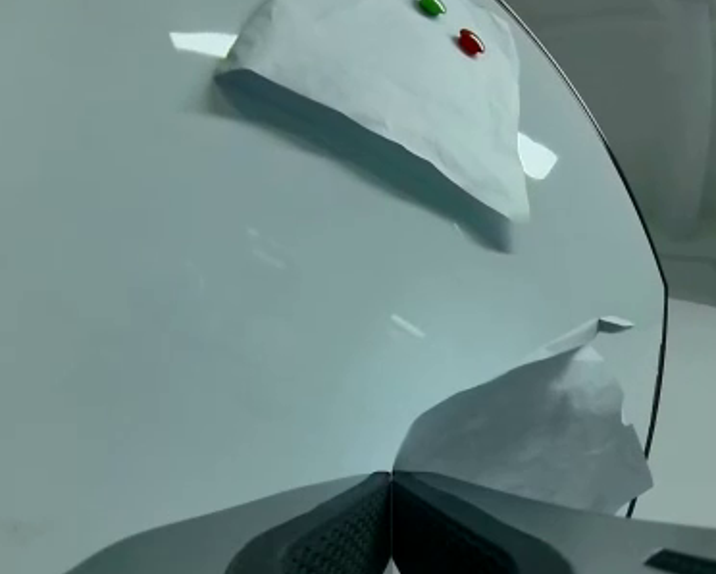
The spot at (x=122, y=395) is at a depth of 84 mm.
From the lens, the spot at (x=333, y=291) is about 127 mm away.
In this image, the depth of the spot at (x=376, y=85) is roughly 151 mm.
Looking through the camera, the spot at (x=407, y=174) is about 158 mm away.
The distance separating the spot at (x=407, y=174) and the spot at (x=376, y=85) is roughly 54 mm.
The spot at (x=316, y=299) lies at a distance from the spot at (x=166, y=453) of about 83 mm.
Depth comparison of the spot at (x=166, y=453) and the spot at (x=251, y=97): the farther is the spot at (x=251, y=97).
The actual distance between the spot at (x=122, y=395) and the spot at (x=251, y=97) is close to 138 mm.
